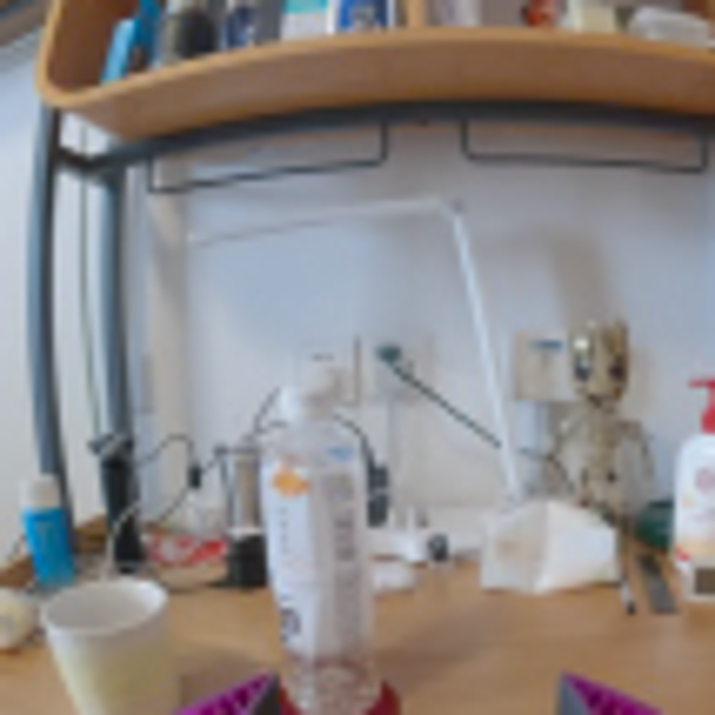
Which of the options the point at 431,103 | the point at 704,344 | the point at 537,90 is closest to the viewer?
the point at 537,90

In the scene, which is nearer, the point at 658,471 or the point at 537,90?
the point at 537,90

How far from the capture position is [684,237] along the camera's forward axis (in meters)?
0.68

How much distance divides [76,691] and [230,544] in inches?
10.25

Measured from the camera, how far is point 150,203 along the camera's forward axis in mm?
785

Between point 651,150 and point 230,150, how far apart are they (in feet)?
1.82

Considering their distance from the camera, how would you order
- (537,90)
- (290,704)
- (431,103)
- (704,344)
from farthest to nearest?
(704,344), (431,103), (537,90), (290,704)

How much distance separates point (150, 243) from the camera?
78.6 cm

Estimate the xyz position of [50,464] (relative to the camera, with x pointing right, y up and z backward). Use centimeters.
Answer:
(-34.5, -10.5, -57.8)

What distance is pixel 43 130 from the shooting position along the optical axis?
575mm

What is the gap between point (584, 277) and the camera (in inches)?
27.57

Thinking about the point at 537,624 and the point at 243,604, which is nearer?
the point at 537,624

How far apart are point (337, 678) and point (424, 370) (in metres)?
0.46

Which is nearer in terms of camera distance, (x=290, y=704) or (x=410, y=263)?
(x=290, y=704)

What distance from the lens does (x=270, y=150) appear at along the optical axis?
0.74 meters

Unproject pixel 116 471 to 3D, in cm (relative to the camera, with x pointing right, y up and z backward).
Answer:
(-26.5, -11.5, -59.3)

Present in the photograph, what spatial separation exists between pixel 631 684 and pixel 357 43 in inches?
22.11

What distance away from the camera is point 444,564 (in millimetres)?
570

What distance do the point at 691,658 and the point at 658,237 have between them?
0.54 m

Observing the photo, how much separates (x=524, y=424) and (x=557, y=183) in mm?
316

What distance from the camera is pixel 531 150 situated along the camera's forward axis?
68.9cm

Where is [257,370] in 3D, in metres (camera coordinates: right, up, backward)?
(-0.132, -0.015, -0.763)

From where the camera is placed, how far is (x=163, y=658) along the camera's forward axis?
12.62 inches
